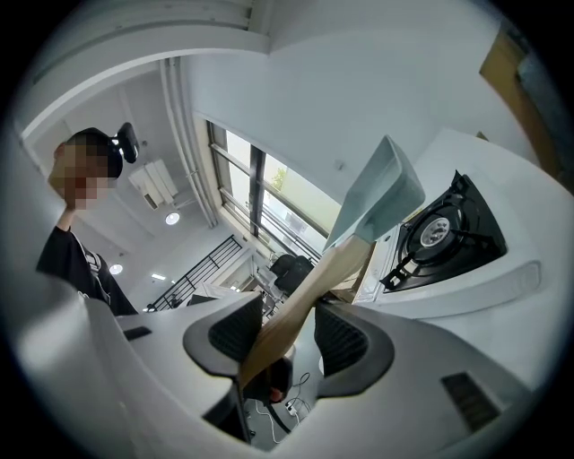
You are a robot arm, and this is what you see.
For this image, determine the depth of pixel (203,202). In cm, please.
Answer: 459.3 cm
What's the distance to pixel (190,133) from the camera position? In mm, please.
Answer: 2524 mm
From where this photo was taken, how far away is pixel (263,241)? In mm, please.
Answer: 4804 mm
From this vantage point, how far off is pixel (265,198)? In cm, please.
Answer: 297.6 cm
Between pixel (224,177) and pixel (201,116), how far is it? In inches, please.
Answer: 73.9 in
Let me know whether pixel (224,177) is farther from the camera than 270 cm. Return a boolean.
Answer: True
